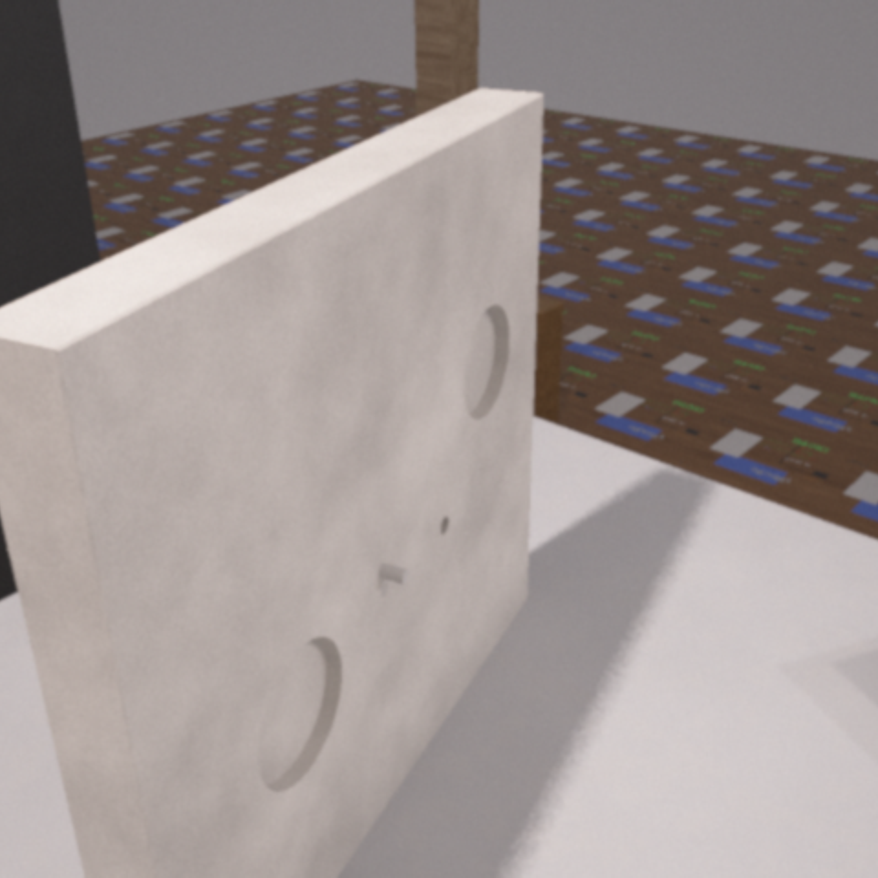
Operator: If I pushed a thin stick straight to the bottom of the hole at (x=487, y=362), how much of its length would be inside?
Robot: 0.2 in
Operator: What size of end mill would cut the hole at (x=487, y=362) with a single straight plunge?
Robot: 1.4 in
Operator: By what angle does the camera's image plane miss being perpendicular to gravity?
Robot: 62°
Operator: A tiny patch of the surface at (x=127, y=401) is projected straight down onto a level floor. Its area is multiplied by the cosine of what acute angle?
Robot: 90°
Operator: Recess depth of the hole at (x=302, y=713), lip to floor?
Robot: 0.2 in
